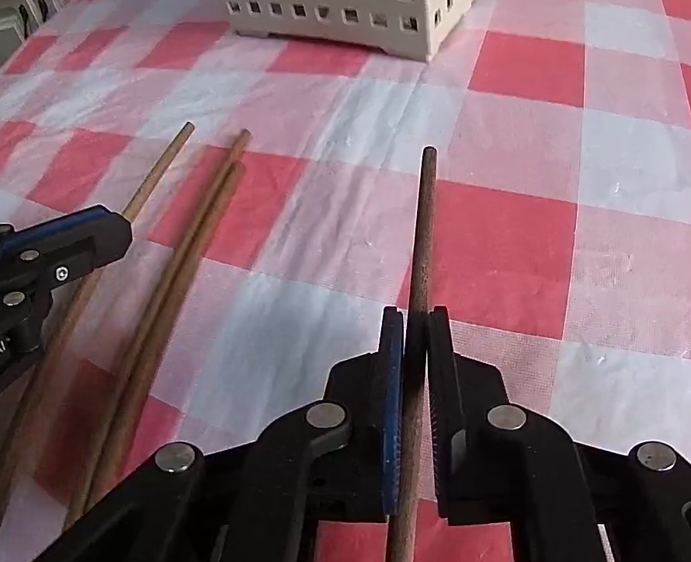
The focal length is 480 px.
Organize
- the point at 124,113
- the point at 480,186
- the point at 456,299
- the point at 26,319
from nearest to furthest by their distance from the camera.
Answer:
the point at 26,319 → the point at 456,299 → the point at 480,186 → the point at 124,113

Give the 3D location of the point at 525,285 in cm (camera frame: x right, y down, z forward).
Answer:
(6.0, 0.3, 15.4)

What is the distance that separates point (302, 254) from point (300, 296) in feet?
0.06

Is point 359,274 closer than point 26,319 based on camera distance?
No

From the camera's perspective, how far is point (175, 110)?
0.24 m

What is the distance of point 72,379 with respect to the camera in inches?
6.71

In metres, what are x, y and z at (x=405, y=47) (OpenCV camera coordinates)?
(0.029, -0.118, 0.222)

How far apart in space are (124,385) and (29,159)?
195 millimetres

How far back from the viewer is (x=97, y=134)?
251 millimetres

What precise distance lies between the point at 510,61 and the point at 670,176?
0.333ft

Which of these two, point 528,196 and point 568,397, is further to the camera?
point 528,196

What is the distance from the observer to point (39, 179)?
0.797ft

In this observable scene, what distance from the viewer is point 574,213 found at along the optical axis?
16.4 centimetres

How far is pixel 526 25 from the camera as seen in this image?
0.752 ft

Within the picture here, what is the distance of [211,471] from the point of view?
0.261 feet

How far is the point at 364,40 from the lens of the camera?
0.23 m

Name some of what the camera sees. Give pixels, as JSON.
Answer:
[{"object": "darker chopstick", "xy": [423, 222]}]

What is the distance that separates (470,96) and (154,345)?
17.3 centimetres
